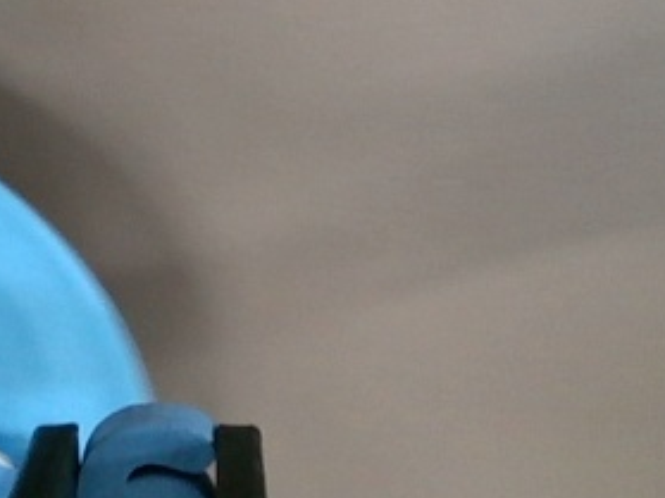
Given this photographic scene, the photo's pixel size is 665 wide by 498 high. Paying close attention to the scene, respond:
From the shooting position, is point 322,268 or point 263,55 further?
point 322,268

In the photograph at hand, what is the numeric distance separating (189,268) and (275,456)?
66mm

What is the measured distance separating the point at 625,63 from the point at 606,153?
0.079ft

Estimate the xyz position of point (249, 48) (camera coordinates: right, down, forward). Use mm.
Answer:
(-21, -49, 224)

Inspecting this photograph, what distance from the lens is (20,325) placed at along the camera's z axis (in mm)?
242

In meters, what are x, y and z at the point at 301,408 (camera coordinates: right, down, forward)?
(-0.010, 0.045, 0.271)

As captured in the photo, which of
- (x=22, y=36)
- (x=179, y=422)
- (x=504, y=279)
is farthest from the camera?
(x=504, y=279)

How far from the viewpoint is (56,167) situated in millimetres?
231

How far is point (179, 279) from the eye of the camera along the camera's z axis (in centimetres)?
24.9

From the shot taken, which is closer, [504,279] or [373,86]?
[373,86]

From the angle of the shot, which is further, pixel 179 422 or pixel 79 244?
pixel 79 244

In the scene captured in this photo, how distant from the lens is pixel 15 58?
0.713ft

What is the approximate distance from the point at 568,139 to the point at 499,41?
0.033 metres

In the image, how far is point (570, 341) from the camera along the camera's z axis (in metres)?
0.271

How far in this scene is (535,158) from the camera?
0.245 meters

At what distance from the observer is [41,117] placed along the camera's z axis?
8.86 inches

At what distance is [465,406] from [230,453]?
0.456 ft

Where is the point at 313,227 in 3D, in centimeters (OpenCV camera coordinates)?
(-0.6, -0.6, 24.7)

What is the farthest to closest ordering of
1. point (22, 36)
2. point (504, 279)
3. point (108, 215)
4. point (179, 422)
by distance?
point (504, 279), point (108, 215), point (22, 36), point (179, 422)

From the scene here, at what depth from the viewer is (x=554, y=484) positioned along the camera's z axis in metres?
0.292

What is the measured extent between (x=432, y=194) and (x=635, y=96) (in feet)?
0.183

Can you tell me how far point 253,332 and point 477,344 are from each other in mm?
62

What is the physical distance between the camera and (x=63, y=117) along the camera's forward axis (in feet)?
0.741
